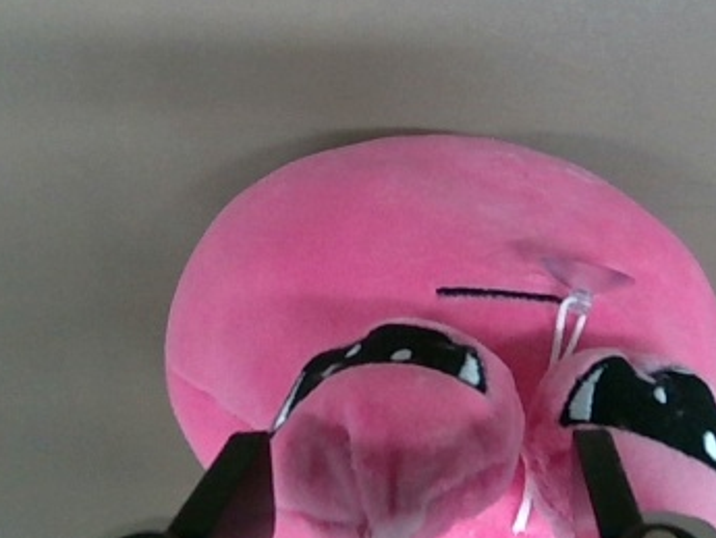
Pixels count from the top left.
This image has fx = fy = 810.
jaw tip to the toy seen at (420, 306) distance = 5.2 centimetres
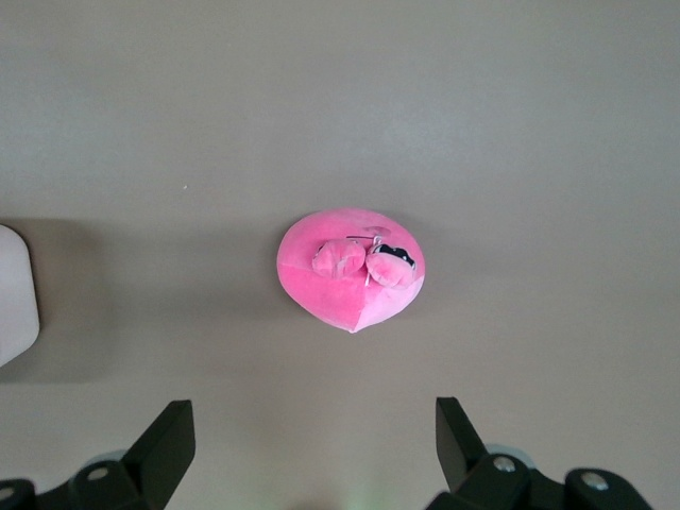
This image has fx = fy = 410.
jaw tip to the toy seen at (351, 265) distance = 27.6 centimetres
